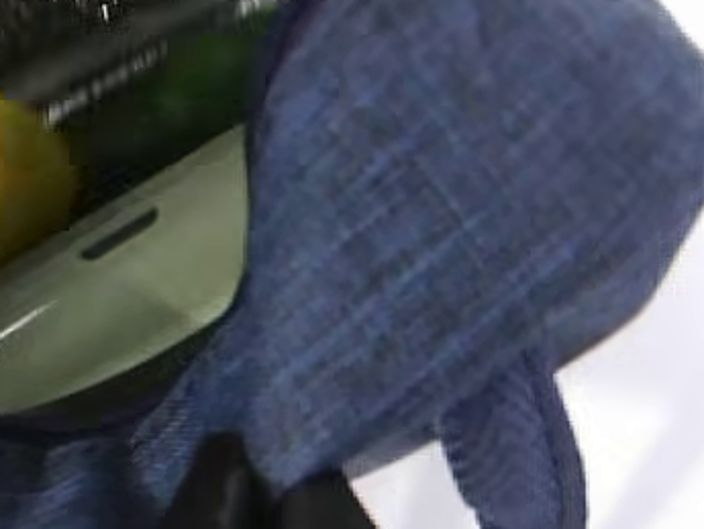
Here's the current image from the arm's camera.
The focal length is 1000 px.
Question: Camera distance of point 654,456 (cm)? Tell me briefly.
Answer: The distance from the camera to point 654,456 is 30.8 centimeters.

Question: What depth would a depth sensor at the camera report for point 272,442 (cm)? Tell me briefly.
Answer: From where the picture was taken, point 272,442 is about 10.8 centimeters away.

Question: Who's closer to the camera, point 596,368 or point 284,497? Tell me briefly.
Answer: Out of point 596,368 and point 284,497, closest to the camera is point 284,497.

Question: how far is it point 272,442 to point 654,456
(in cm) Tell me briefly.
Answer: The distance separating point 272,442 and point 654,456 is roughly 22.5 centimeters.

